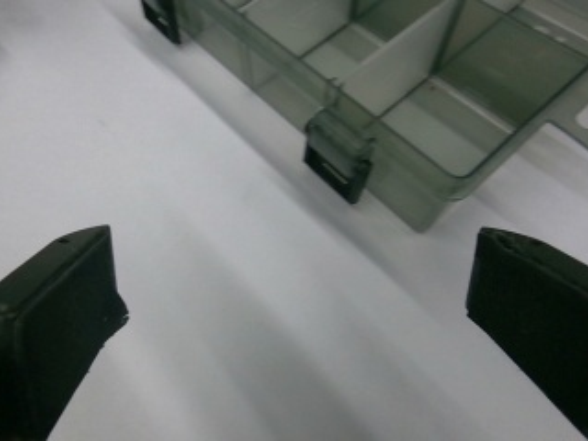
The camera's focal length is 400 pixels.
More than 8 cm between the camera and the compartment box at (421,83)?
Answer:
yes
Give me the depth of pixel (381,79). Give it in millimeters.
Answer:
approx. 147 mm
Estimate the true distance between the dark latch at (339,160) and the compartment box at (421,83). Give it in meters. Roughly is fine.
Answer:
approx. 0.07 m
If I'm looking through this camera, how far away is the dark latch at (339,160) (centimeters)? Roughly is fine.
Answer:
approx. 14 cm
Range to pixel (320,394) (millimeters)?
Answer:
approx. 129 mm
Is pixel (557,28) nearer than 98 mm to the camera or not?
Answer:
no
